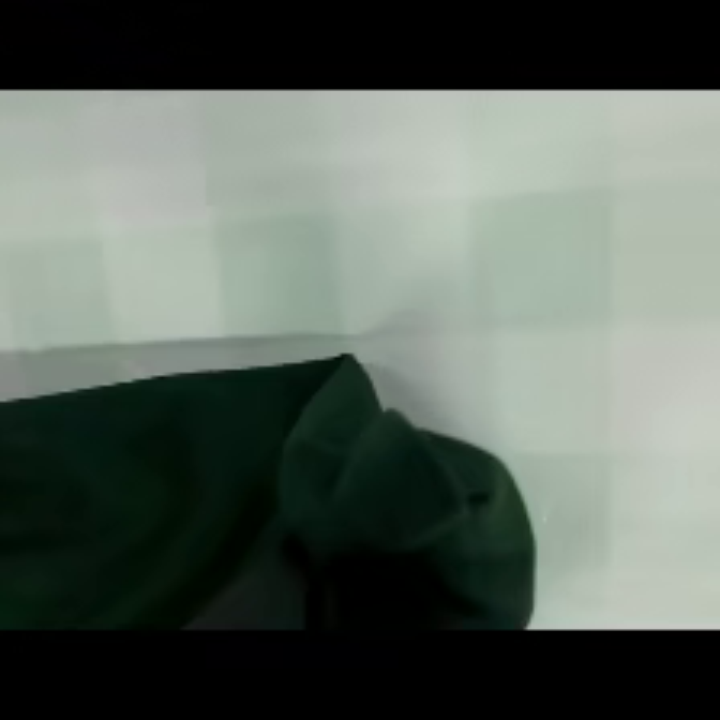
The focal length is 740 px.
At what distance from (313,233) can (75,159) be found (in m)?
0.087

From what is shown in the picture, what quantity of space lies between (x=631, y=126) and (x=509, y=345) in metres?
0.072

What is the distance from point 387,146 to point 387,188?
13 millimetres

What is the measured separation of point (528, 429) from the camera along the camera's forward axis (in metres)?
0.246

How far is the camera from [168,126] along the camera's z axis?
245 mm

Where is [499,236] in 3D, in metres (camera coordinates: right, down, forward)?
(0.059, -0.052, 0.232)

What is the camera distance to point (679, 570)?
24.7cm

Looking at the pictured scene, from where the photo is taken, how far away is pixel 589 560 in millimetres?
255

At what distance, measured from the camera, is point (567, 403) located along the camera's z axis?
24.1 cm

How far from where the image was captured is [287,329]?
10.03 inches

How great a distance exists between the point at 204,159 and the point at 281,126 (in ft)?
0.093

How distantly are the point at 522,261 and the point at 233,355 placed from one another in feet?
0.336

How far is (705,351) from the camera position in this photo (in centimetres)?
22.8

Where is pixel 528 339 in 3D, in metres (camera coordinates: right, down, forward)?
(0.070, -0.020, 0.238)

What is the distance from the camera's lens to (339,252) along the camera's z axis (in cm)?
24.4

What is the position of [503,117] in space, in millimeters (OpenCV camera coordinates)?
(57, -85, 221)

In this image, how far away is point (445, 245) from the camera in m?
0.236

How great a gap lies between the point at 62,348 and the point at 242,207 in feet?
0.290
